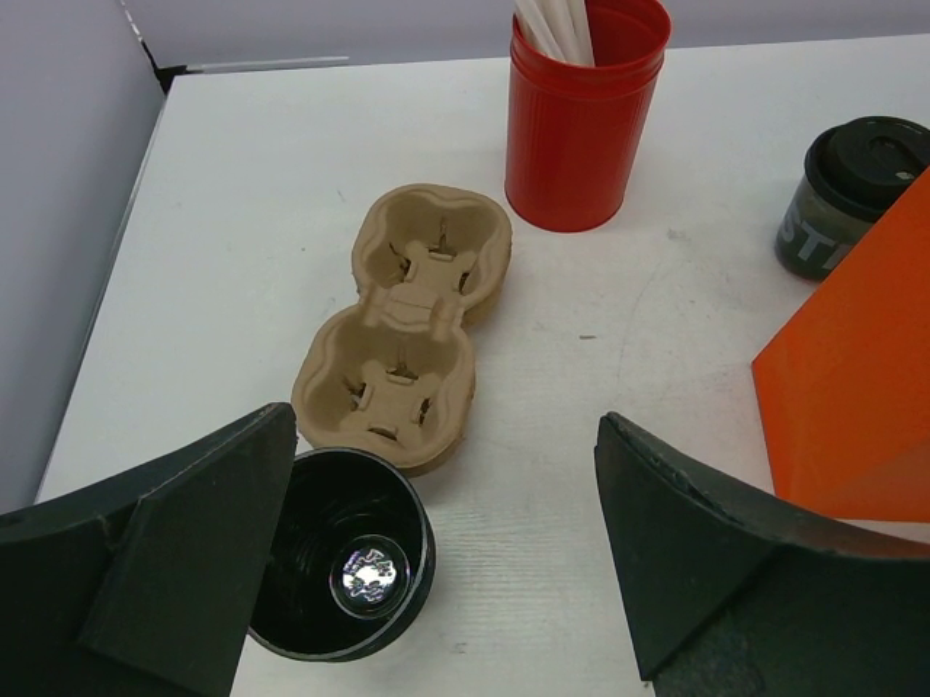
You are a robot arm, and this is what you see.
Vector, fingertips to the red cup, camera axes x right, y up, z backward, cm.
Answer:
8.3, 17.9, -23.8
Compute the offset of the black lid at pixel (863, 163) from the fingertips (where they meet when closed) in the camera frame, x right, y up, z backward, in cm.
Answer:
26.5, 14.1, -21.6
